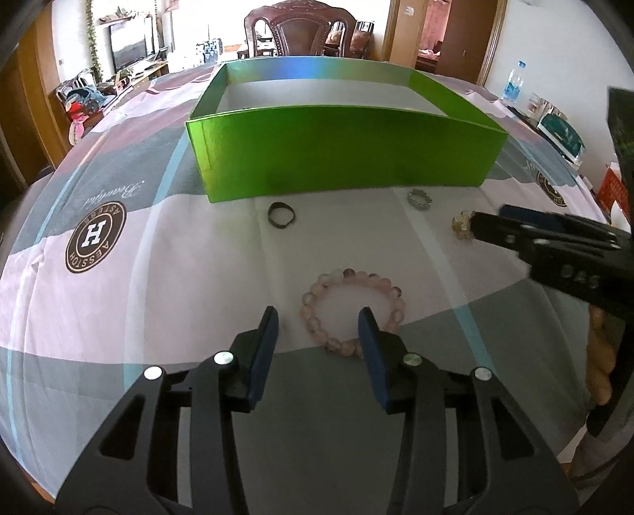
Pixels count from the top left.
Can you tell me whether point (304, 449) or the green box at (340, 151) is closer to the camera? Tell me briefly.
Closer: point (304, 449)
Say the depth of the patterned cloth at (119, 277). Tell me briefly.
About 13.2 cm from the camera.
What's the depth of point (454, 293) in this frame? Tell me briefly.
14.6 cm.
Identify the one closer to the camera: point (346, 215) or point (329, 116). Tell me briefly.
Point (329, 116).
